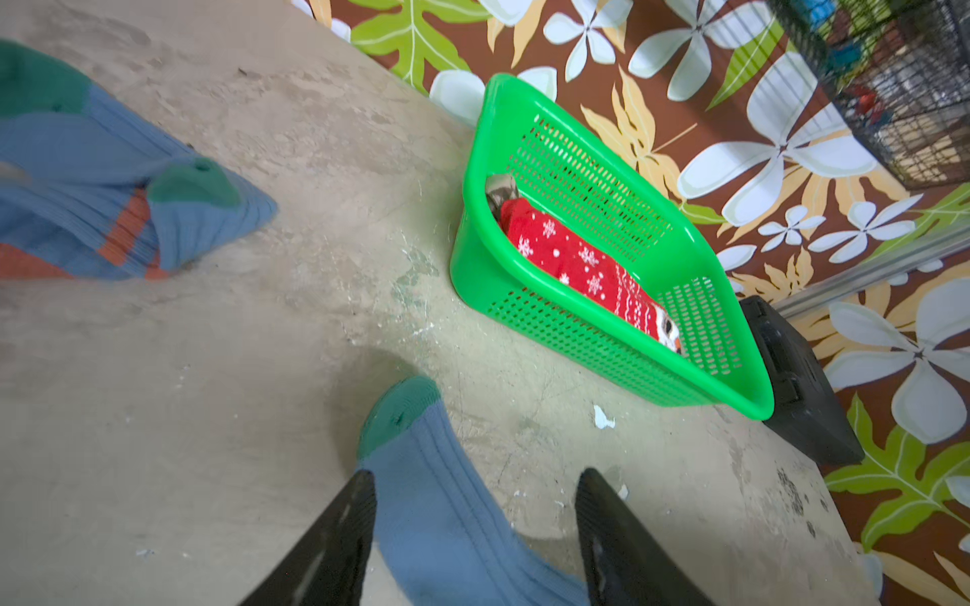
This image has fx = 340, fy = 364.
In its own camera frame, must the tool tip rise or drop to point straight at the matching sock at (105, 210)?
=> up
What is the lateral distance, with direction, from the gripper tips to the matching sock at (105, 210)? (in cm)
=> 18.4 to the left
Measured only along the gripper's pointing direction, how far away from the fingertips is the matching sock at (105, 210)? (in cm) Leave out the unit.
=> 10.4
